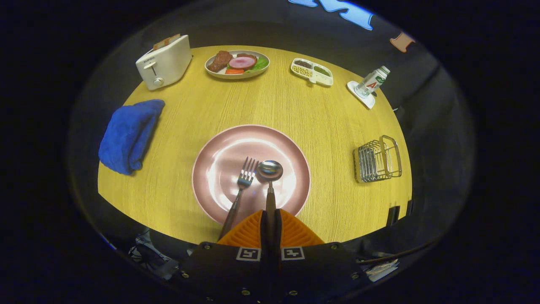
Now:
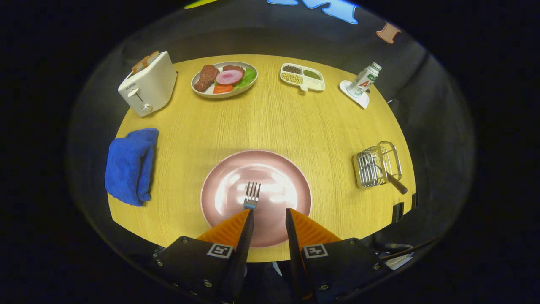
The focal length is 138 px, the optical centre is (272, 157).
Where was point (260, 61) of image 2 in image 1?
[273, 53]
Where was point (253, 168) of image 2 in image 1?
[253, 143]
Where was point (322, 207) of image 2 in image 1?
[319, 196]
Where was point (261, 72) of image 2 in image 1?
[273, 63]
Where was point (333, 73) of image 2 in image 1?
[343, 73]
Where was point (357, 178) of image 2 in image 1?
[356, 172]
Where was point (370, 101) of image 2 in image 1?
[376, 103]
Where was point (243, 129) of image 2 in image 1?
[249, 108]
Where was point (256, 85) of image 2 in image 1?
[267, 72]
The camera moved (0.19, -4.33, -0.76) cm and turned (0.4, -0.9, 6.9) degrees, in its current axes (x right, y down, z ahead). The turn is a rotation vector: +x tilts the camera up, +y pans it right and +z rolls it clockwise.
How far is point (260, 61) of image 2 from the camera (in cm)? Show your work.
Match in image 1: (273, 53)
Lens distortion: too large to triangulate
Estimated depth: about 42.2 cm
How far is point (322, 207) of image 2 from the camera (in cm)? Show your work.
Match in image 1: (319, 196)
Lens distortion: too large to triangulate
Estimated depth: about 25.9 cm
